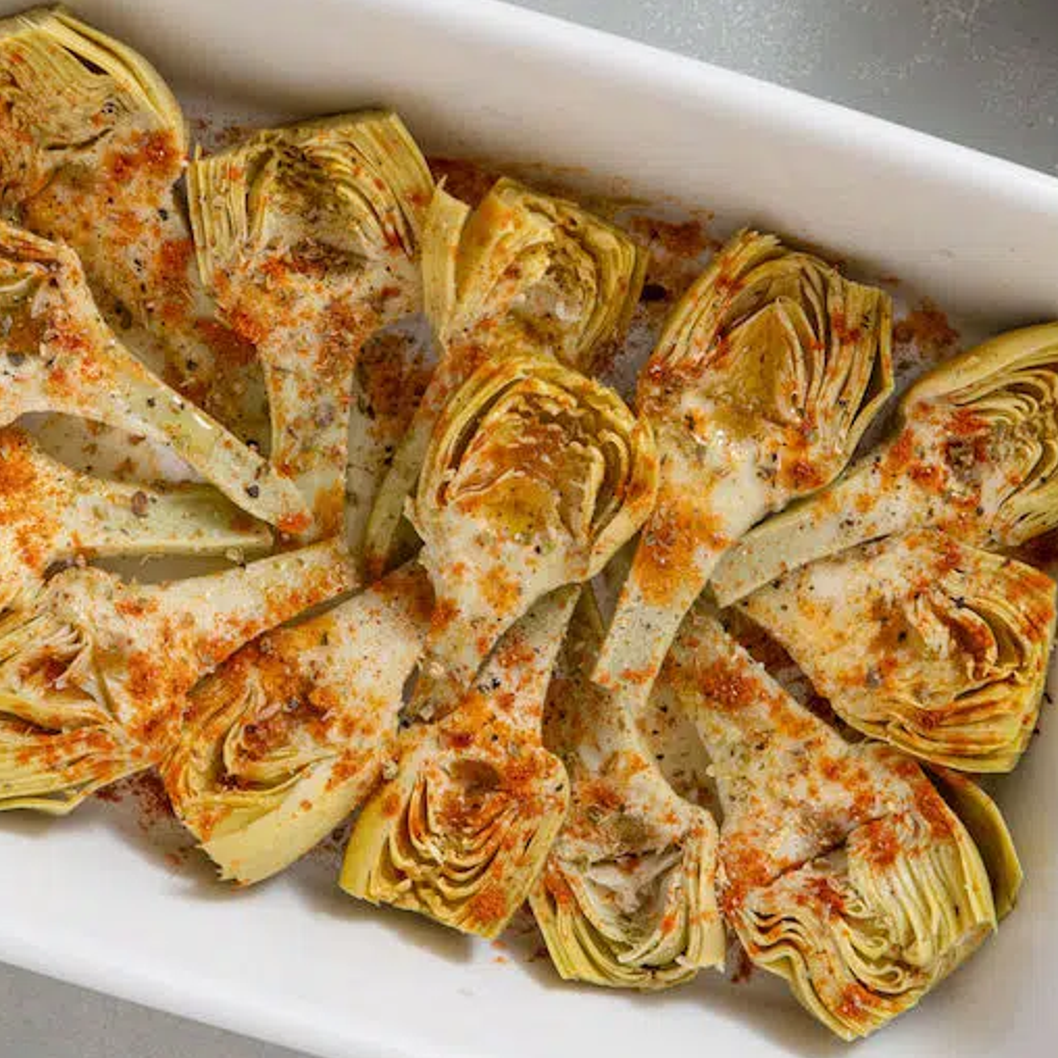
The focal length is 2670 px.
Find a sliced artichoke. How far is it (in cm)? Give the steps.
Position in the image: (740, 423)
Edge pixels: (613, 688), (817, 261)
Apparent size = √((817 - 613)² + (688 - 261)²) = 473 px
Actual size ≈ 9.1 cm
Distance from the camera = focal length · actual size / apparent size = 2670 · 9.1 / 473 = 51.4 cm
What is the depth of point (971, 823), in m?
0.526
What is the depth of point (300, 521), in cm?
52.5
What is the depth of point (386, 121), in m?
0.503
